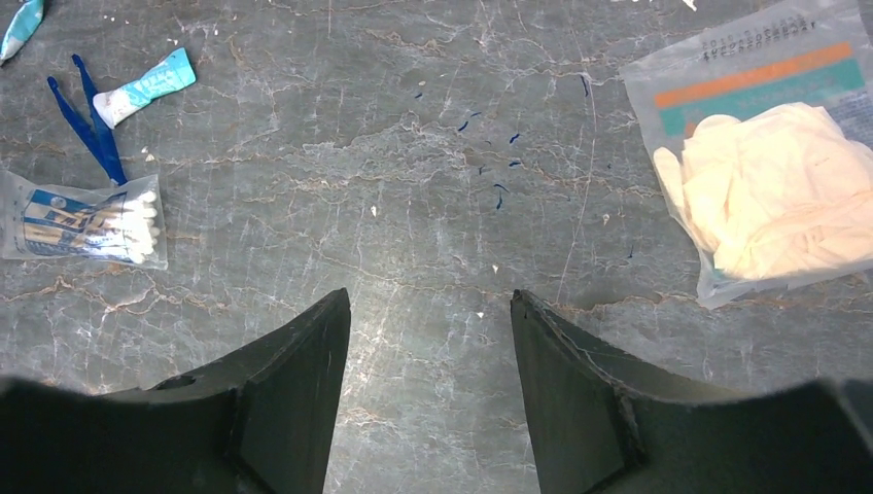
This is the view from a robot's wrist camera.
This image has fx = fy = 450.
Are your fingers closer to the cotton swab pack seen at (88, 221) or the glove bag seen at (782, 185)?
The glove bag.
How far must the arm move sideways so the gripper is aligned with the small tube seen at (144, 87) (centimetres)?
18.4 cm to the left.
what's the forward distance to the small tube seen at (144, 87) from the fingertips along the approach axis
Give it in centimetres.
17.7 cm.
